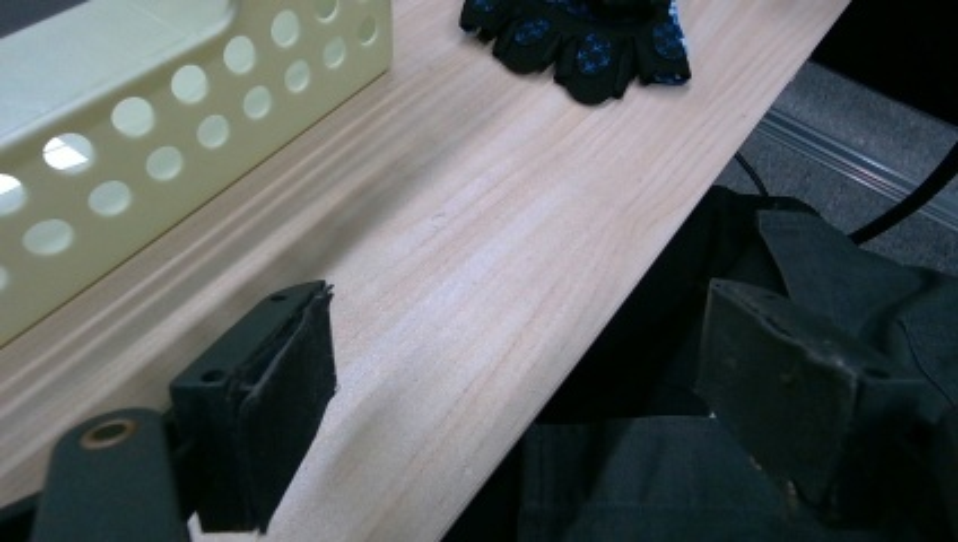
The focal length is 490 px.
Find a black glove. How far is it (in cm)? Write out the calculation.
Location: (611, 39)
Opposite edges: (493, 51), (683, 51)
Span in the image = 683 - 493 = 190 px
Real span ≈ 7.2 cm
Depth = focal length · real span / span in the image = 490 · 7.2 / 190 = 18.6 cm
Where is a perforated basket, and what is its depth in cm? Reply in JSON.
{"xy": [161, 91], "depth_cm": 11.2}
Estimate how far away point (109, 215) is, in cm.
12.0
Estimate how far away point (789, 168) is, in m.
1.11
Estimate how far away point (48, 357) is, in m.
0.12
